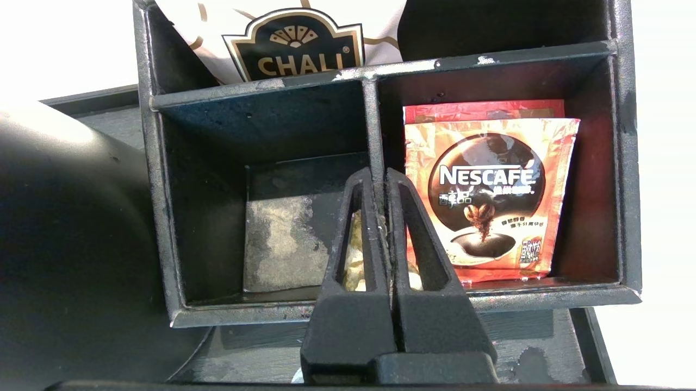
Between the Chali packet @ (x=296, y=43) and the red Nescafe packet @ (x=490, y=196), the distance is 9 cm.
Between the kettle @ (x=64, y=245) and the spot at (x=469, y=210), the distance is 14 cm.
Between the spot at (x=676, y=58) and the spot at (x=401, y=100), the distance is 19 cm.
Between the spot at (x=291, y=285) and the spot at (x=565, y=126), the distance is 14 cm.
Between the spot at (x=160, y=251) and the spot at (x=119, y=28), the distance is 17 cm.
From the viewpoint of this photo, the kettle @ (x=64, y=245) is 11 cm away.
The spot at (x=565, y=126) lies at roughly 13 cm from the camera.
